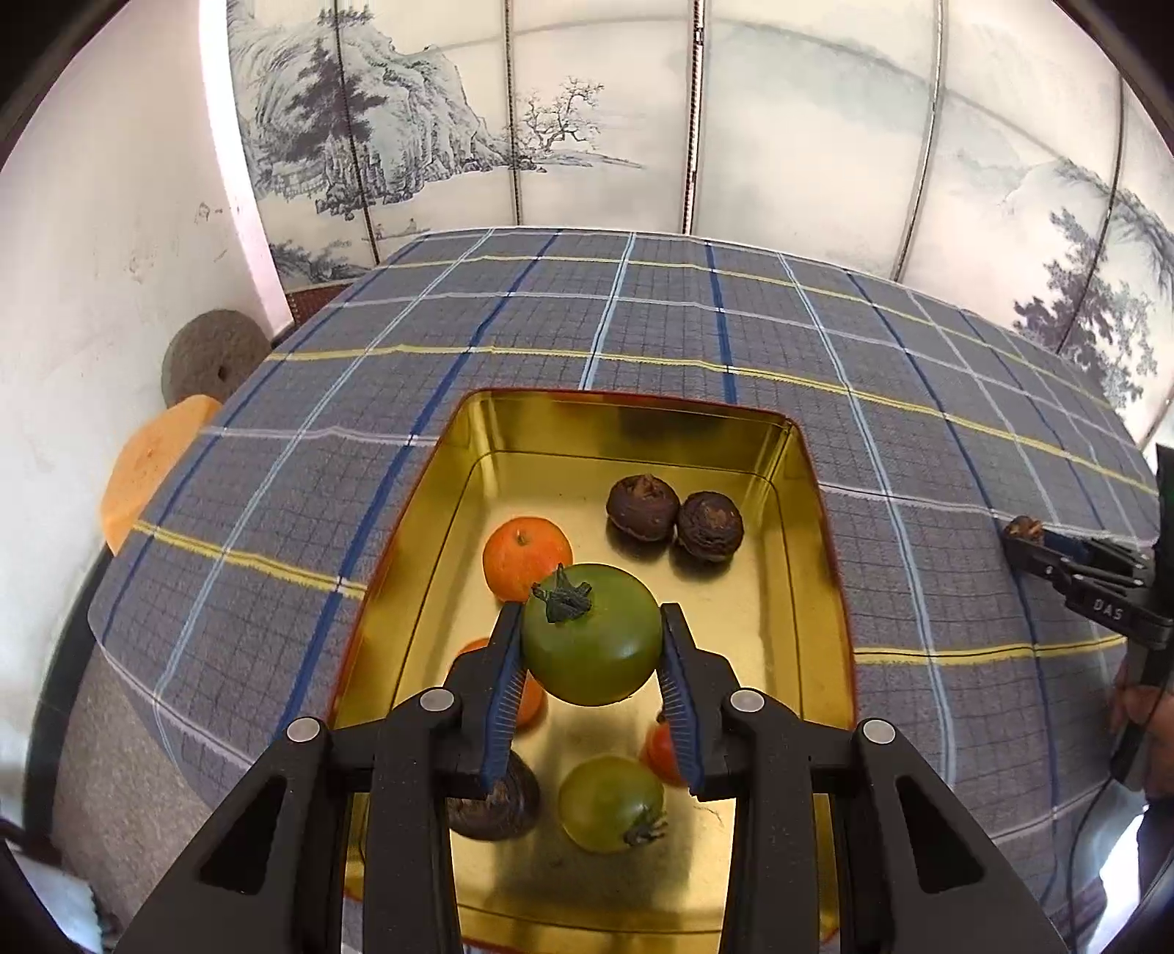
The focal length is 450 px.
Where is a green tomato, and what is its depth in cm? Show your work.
Location: (593, 621)
Edge pixels: (522, 635), (661, 635)
Size in pixels = 661 − 522 = 139 px
Actual size ≈ 3.2 cm
Depth = focal length × actual size / size in pixels = 450 × 3.2 / 139 = 10.4 cm
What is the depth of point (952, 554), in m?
0.22
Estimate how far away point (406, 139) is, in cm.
85.5
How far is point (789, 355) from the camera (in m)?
0.36
